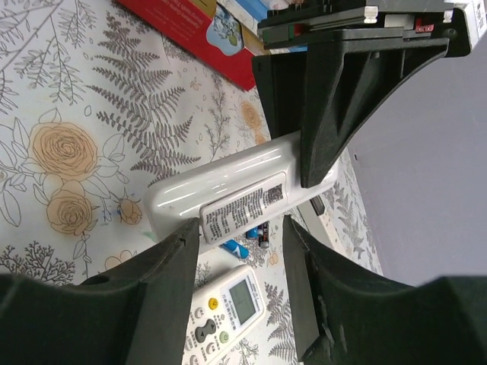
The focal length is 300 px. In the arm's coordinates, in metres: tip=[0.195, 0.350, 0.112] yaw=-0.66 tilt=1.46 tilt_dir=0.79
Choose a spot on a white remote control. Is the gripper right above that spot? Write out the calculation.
White remote control: pixel (227, 306)
Spot straight below the gripper: (224, 229)
Gap right in the image ≈ 0.070 m
Gap up in the image ≈ -0.023 m
Image right, in the arm's axes = (cos(yaw), sin(yaw)) = (cos(-0.66), sin(-0.66)) = (0.790, -0.613)
Image up, in the arm's axes = (-sin(yaw), cos(yaw)) = (0.613, 0.790)
Move = gap right · image right + gap up · image up = 0.070 · (0.790, -0.613) + (-0.023) · (0.613, 0.790) = (0.041, -0.061) m
New position = tip + move = (0.195, 0.350) + (0.041, -0.061) = (0.236, 0.289) m
Length of the move = √(0.041² + (-0.061)²) = 0.073 m
Lined up (within 0.02 m)? 0.073 ≥ 0.02, so no
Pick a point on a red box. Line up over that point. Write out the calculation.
Red box: pixel (202, 26)
Spot straight below the gripper: (224, 229)
Gap right in the image ≈ -0.002 m
Gap up in the image ≈ 0.223 m
Image right, in the arm's axes = (cos(yaw), sin(yaw)) = (cos(-0.66), sin(-0.66)) = (0.790, -0.613)
Image up, in the arm's axes = (-sin(yaw), cos(yaw)) = (0.613, 0.790)
Move = gap right · image right + gap up · image up = -0.002 · (0.790, -0.613) + 0.223 · (0.613, 0.790) = (0.135, 0.177) m
New position = tip + move = (0.195, 0.350) + (0.135, 0.177) = (0.330, 0.527) m
Length of the move = √(0.135² + 0.177²) = 0.223 m
Already lined up (within 0.02 m)? 0.223 ≥ 0.02, so no
